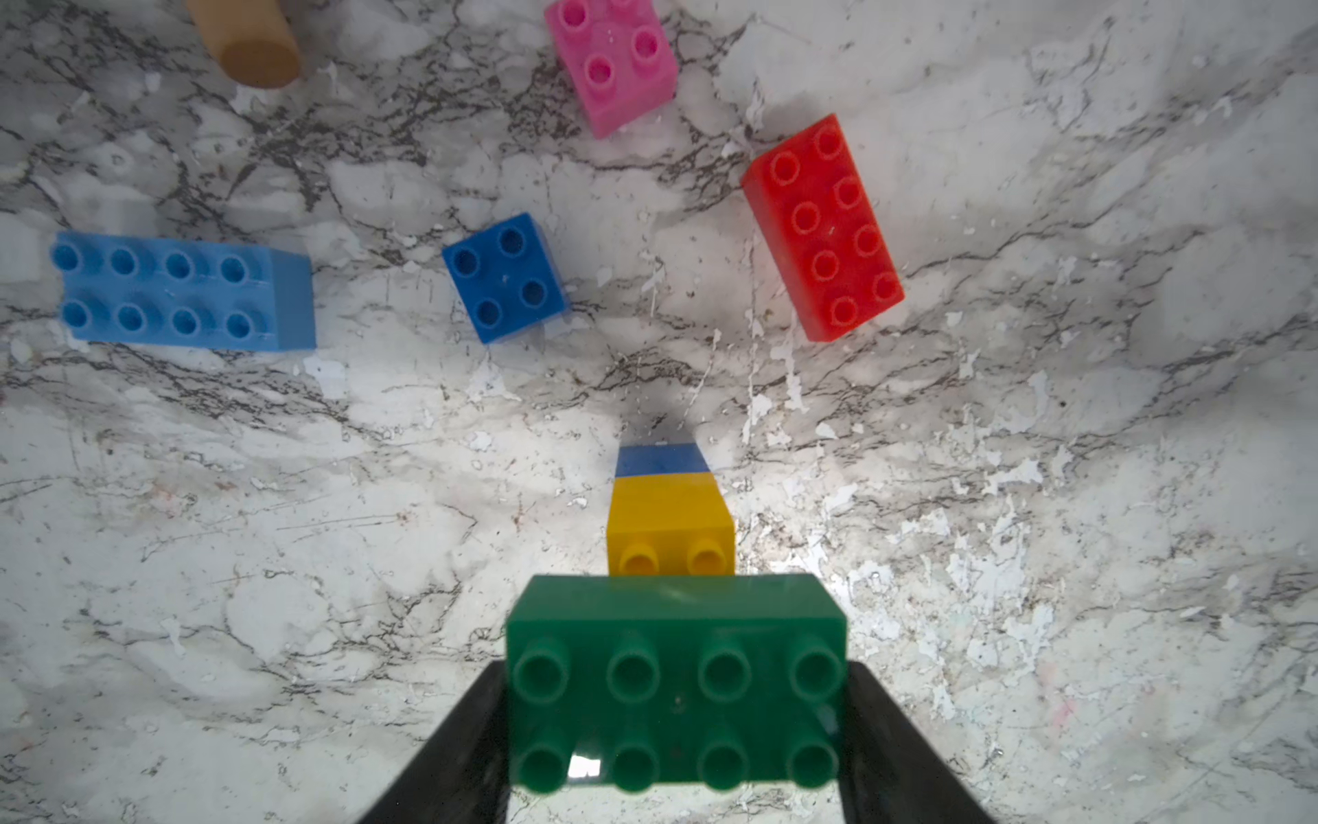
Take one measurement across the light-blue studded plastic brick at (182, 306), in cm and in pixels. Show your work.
Actual span ≈ 3.2 cm
Edges: (179, 345), (187, 243)
Span in pixels = sqrt((187 - 179)^2 + (345 - 243)^2) = 102 px
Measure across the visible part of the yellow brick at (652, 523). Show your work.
Actual span ≈ 3.1 cm
Edges: (608, 523), (732, 523)
Span in pixels = 732 - 608 = 124 px
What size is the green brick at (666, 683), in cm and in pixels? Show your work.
Actual span ≈ 5.6 cm
Edges: (510, 684), (843, 682)
Span in pixels = sqrt((843 - 510)^2 + (684 - 682)^2) = 333 px
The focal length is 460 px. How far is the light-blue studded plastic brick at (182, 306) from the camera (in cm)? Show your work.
Distance = focal length * actual span / span in pixels = 460 * 3.2 / 102 = 14.4 cm
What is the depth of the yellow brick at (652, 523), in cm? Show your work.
Distance = focal length * actual span / span in pixels = 460 * 3.1 / 124 = 11.5 cm
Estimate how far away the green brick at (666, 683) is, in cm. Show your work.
Distance = focal length * actual span / span in pixels = 460 * 5.6 / 333 = 7.7 cm
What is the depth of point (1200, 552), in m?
0.21
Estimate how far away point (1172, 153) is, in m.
0.18
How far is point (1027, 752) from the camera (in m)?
0.23
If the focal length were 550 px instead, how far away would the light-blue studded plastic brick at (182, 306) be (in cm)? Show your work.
Distance = focal length * actual span / span in pixels = 550 * 3.2 / 102 = 17.3 cm
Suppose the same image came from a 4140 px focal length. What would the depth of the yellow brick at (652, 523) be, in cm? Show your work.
Distance = focal length * actual span / span in pixels = 4140 * 3.1 / 124 = 103.5 cm
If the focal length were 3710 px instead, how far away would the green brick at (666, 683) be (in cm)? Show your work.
Distance = focal length * actual span / span in pixels = 3710 * 5.6 / 333 = 62.4 cm
